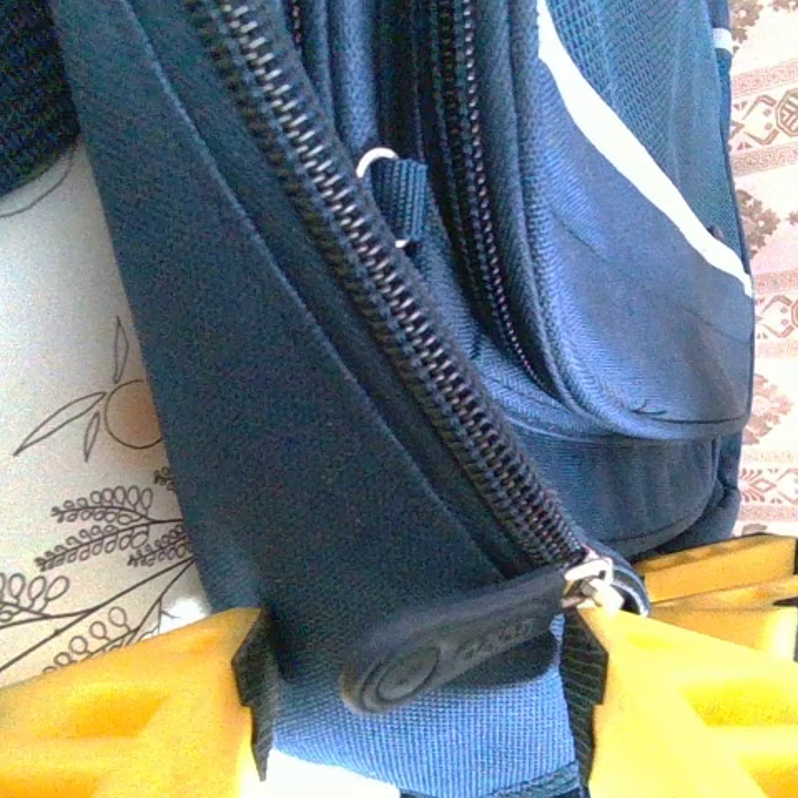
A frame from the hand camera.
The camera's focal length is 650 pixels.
planar gripper move to the student bag seen at (291, 383) (centimetres; use signs: + is right and up) = (-1.5, +4.2)
the student bag seen at (291, 383) camera depth (centimetres) = 7.2
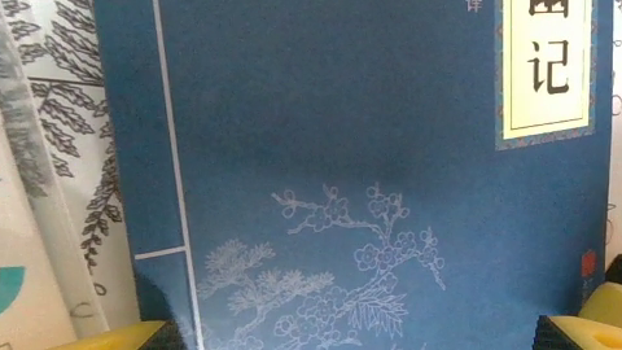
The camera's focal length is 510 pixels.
planar gripper move to the blue paperback book seen at (344, 104) (centimetres; positive means right and up) = (-0.3, +3.6)
the blue paperback book seen at (344, 104) camera depth (centimetres) = 10.4
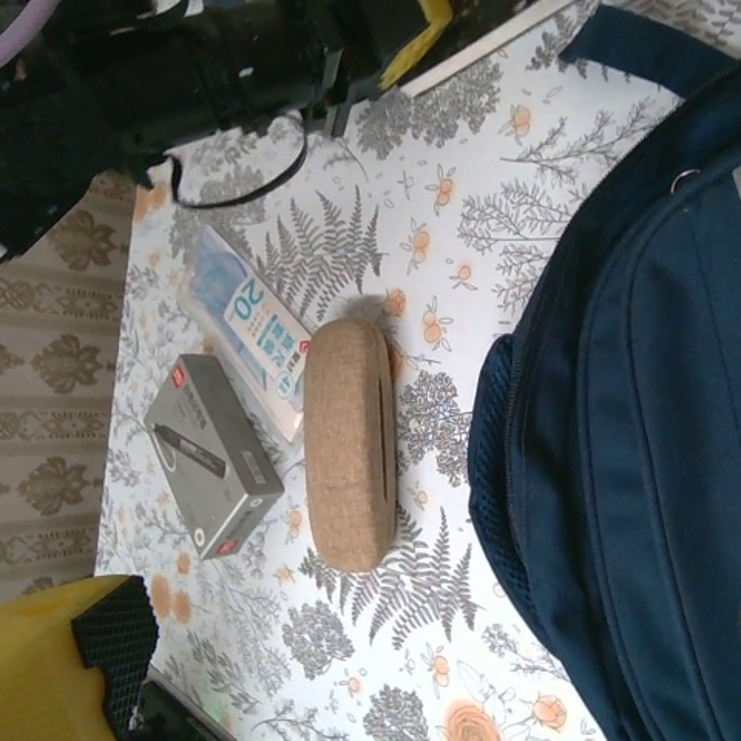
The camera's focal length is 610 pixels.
the tan fabric case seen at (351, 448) camera depth (centimetres) = 36.6
